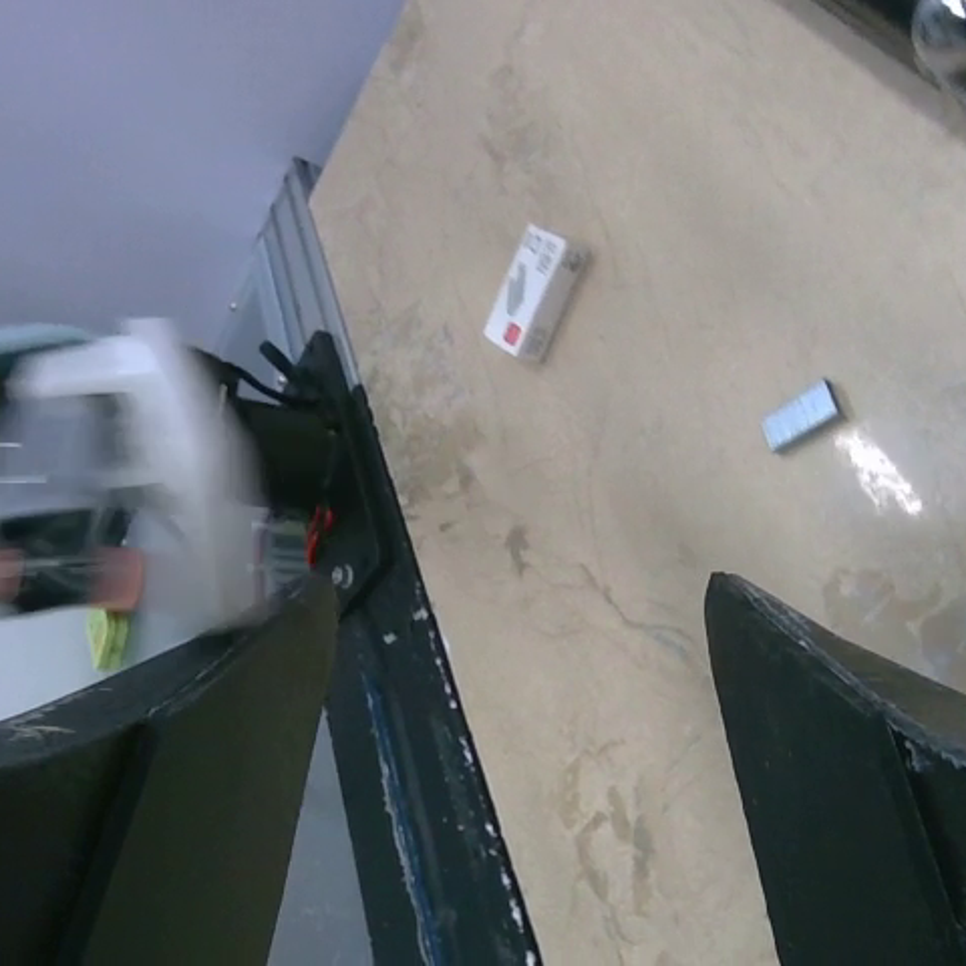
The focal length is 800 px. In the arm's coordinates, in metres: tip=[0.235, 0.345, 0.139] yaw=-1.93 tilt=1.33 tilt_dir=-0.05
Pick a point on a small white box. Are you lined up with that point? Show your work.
Small white box: pixel (546, 262)
Where the gripper would land if it went straight down: (858, 642)
Offset right in the image ≈ -0.106 m
Offset up in the image ≈ 0.169 m
Image right, in the arm's axes = (cos(yaw), sin(yaw)) = (cos(-1.93), sin(-1.93)) = (-0.352, -0.936)
Image up, in the arm's axes = (-sin(yaw), cos(yaw)) = (0.936, -0.352)
Move = offset right × image right + offset up × image up = -0.106 × (-0.352, -0.936) + 0.169 × (0.936, -0.352) = (0.195, 0.040) m
Goal = tip + move = (0.235, 0.345) + (0.195, 0.040) = (0.430, 0.385) m
Distance to move = √(0.195² + 0.040²) = 0.199 m
Lined up (within 0.02 m)? 0.199 ≥ 0.02, so no
